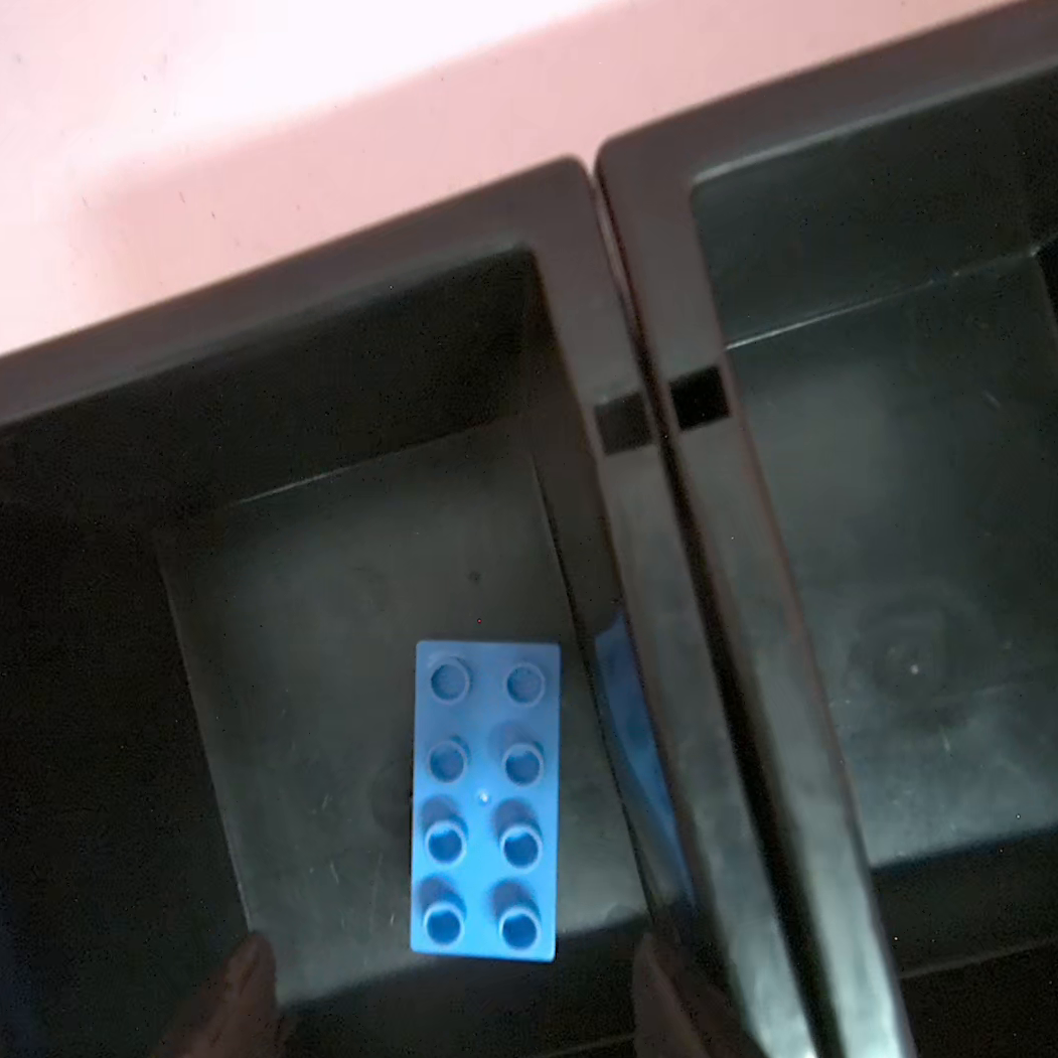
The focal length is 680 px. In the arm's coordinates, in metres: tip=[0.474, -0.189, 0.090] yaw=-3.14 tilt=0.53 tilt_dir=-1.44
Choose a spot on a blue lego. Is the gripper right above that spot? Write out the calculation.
Blue lego: at (483, 799)
Where the gripper would land: (470, 853)
Offset right in the picture ≈ 0.002 m
Offset up in the picture ≈ 0.011 m
Picture right, in the arm's axes = (cos(yaw), sin(yaw)) = (cos(-3.14), sin(-3.14)) = (-1.000, -0.002)
Picture up, in the arm's axes = (-sin(yaw), cos(yaw)) = (0.002, -1.000)
Move = offset right · picture right + offset up · picture up = 0.002 · (-1.000, -0.002) + 0.011 · (0.002, -1.000) = (-0.002, -0.011) m
Target = tip + move = (0.474, -0.189) + (-0.002, -0.011) = (0.472, -0.200) m
Length of the move = √((-0.002)² + (-0.011)²) = 0.011 m
Lined up (within 0.02 m)? 0.011 < 0.02, so yes
